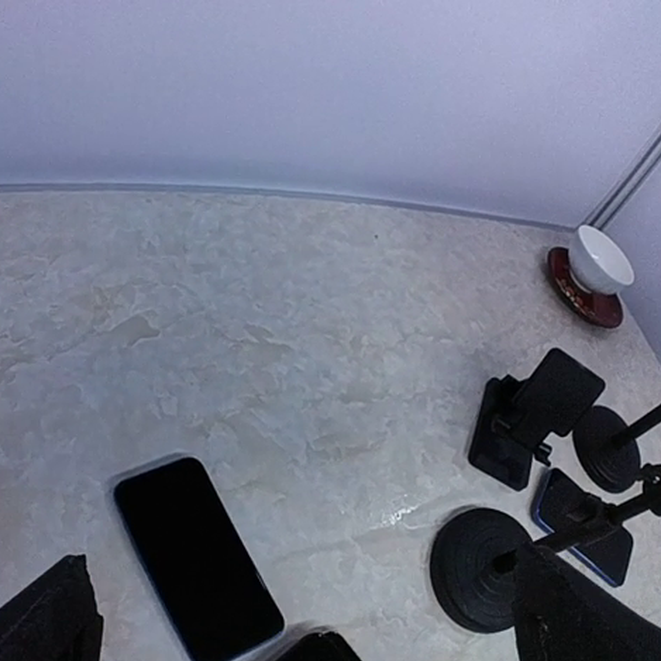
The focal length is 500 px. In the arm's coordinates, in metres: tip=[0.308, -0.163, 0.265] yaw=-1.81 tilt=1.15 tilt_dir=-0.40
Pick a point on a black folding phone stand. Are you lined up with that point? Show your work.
Black folding phone stand: pixel (540, 405)
Where the gripper would land, going straight down: (182, 640)
Gap right in the picture ≈ 0.289 m
Gap up in the picture ≈ 0.185 m
Picture right, in the arm's axes = (cos(yaw), sin(yaw)) = (cos(-1.81), sin(-1.81)) = (-0.237, -0.972)
Picture up, in the arm's axes = (-sin(yaw), cos(yaw)) = (0.972, -0.237)
Move = gap right · picture right + gap up · picture up = 0.289 · (-0.237, -0.972) + 0.185 · (0.972, -0.237) = (0.111, -0.325) m
New position = tip + move = (0.308, -0.163) + (0.111, -0.325) = (0.419, -0.488) m
Distance to move = √(0.111² + (-0.325)²) = 0.343 m
Lined up (within 0.02 m)? 0.343 ≥ 0.02, so no
